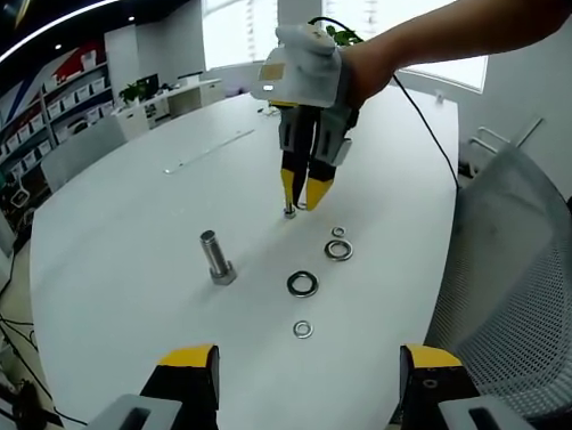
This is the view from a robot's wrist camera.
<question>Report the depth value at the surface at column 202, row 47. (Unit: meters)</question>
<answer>Around 3.179 m</answer>
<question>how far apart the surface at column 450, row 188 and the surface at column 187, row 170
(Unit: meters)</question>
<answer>Around 0.576 m</answer>
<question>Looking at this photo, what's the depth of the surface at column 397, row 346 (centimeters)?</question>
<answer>Around 19.2 cm</answer>
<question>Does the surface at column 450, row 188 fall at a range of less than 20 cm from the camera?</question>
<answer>Nope</answer>
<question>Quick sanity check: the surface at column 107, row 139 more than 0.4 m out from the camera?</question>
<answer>Yep</answer>
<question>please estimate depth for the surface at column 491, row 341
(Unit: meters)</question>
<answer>Around 0.137 m</answer>
